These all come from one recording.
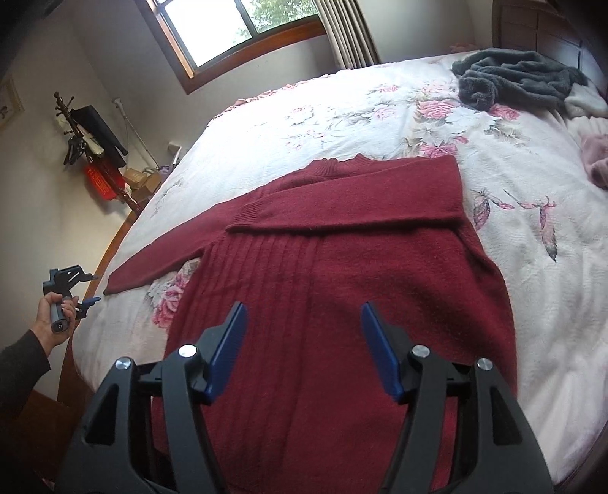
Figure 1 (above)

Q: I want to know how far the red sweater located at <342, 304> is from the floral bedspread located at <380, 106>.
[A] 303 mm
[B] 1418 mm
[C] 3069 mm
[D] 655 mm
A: [D] 655 mm
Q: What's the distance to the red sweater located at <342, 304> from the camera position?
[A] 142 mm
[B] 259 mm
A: [B] 259 mm
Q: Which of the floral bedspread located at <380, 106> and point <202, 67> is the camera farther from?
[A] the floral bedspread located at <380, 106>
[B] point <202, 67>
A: [B] point <202, 67>
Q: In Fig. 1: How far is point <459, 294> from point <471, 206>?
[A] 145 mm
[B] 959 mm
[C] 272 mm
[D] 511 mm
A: [A] 145 mm
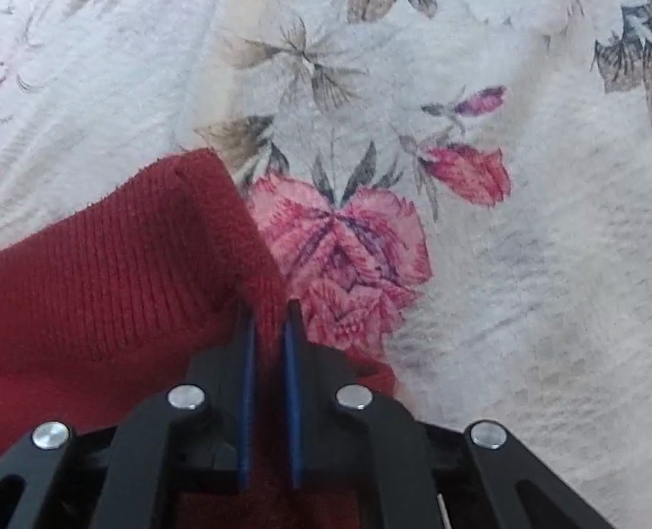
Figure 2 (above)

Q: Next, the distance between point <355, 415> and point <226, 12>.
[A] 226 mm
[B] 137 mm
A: [A] 226 mm
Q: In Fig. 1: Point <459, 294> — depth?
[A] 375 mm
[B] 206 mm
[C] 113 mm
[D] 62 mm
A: [B] 206 mm
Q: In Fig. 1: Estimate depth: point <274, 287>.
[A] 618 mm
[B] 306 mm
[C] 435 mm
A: [B] 306 mm
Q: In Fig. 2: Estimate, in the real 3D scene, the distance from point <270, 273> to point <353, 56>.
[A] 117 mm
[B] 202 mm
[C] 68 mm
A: [A] 117 mm
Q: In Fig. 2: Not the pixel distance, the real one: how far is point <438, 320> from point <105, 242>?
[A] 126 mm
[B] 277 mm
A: [A] 126 mm
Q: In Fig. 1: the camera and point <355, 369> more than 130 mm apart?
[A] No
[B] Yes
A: [B] Yes
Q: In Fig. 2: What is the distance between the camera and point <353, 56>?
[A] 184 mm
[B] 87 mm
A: [A] 184 mm
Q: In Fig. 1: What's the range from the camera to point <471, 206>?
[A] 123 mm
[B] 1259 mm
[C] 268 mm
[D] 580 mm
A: [C] 268 mm
